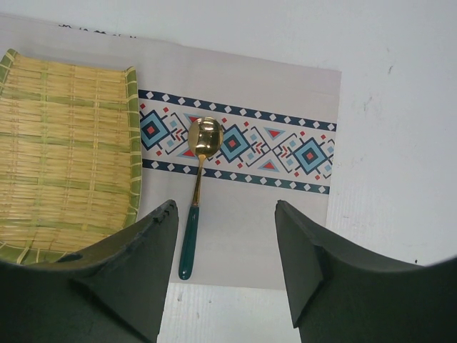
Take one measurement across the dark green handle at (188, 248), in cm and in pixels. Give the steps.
Actual span ≈ 8.6 cm
Edge pixels: (184, 280), (194, 205)
Apparent span = √((194 - 184)² + (280 - 205)²) = 76 px
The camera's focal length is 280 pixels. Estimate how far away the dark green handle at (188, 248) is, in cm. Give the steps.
Depth = focal length × actual span / apparent span = 280 × 8.6 / 76 = 31.7 cm
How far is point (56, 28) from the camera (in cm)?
30.9
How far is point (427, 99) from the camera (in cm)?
36.4
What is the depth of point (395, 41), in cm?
36.0
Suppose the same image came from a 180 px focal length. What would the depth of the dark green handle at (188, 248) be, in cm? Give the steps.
Depth = focal length × actual span / apparent span = 180 × 8.6 / 76 = 20.4 cm
